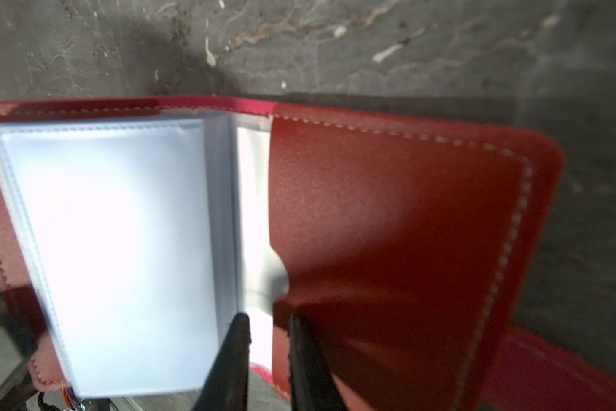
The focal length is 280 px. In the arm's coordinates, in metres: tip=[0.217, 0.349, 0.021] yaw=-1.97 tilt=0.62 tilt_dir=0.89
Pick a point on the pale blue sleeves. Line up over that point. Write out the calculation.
Pale blue sleeves: pixel (111, 240)
Going straight down, the gripper lands at: (275, 316)
Gap right in the picture ≈ -0.038 m
Gap up in the picture ≈ 0.032 m
Picture right, in the arm's axes = (cos(yaw), sin(yaw)) = (cos(-1.97), sin(-1.97)) = (-0.389, -0.921)
Picture up, in the arm's axes = (-sin(yaw), cos(yaw)) = (0.921, -0.389)
Move = gap right × picture right + gap up × picture up = -0.038 × (-0.389, -0.921) + 0.032 × (0.921, -0.389) = (0.044, 0.023) m
Target = tip + move = (0.217, 0.349) + (0.044, 0.023) = (0.261, 0.372) m
Distance to move = √(0.044² + 0.023²) = 0.050 m
Lined up already (within 0.02 m)? 0.050 ≥ 0.02, so no
